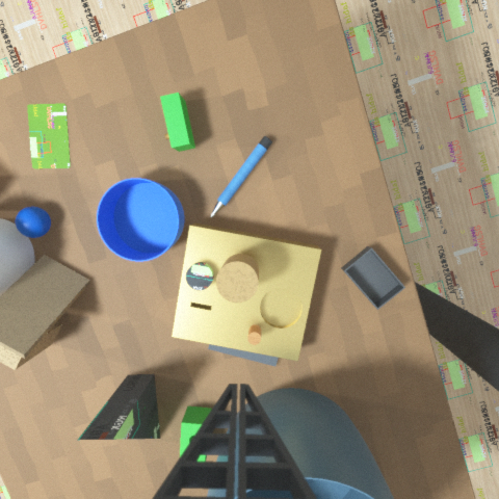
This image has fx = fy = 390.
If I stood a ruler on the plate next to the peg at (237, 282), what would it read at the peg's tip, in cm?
6.2

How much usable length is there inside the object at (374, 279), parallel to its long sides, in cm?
6.7

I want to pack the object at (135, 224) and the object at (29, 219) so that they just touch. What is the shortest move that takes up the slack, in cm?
8.0

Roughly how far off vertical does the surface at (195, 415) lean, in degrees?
0

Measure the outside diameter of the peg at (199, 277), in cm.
3.5

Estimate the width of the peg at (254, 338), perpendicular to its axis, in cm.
1.7

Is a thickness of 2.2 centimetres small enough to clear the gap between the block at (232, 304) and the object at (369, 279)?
yep

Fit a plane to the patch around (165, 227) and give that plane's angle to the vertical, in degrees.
90

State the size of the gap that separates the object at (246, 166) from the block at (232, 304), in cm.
1.2

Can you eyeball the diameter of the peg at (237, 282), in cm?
4.8

